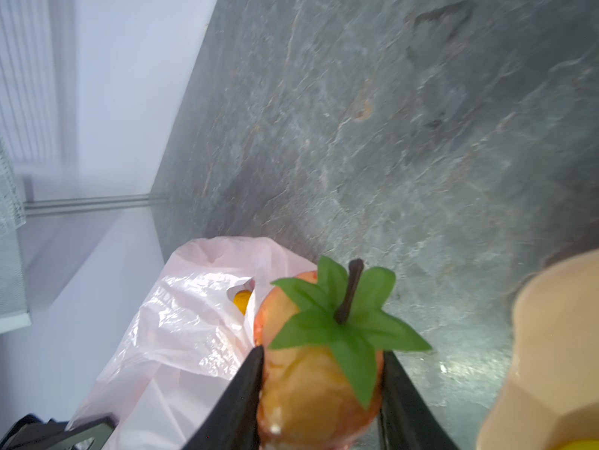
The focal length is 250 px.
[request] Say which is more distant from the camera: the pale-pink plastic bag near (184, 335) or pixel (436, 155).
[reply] the pale-pink plastic bag near (184, 335)
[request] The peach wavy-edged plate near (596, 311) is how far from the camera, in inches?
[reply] 4.4 inches
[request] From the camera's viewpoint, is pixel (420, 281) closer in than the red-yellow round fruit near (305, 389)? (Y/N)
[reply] N
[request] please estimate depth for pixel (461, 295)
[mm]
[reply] 190 millimeters
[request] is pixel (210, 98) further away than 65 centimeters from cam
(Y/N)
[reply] N
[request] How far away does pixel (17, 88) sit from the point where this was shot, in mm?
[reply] 469 millimeters
